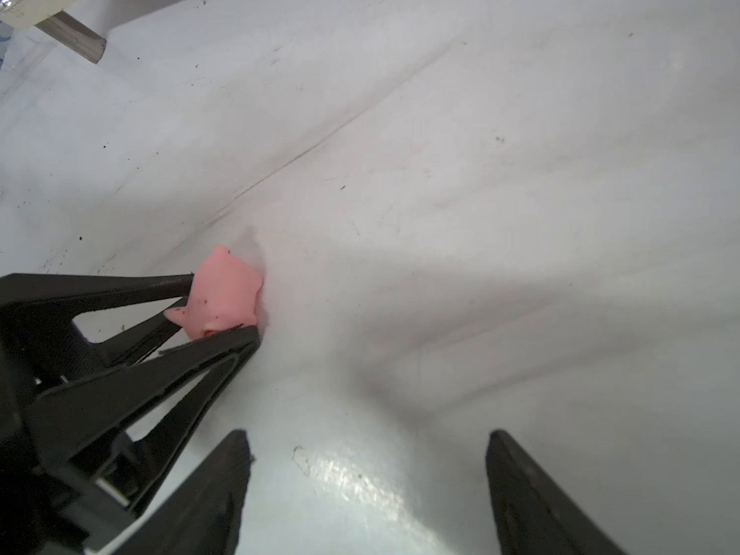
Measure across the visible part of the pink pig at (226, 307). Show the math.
Actual span ~ 3.1 cm
Endpoints: (193, 280), (247, 325)
Span in pixels = sqrt((247 - 193)**2 + (325 - 280)**2) = 70 px
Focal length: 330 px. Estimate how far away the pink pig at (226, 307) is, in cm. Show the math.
Depth = focal length * actual span / span in pixels = 330 * 3.1 / 70 = 14.6 cm
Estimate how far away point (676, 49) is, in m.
0.105
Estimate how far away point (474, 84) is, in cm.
13.5
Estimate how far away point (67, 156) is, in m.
0.314
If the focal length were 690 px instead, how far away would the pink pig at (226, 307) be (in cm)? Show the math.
Depth = focal length * actual span / span in pixels = 690 * 3.1 / 70 = 30.6 cm
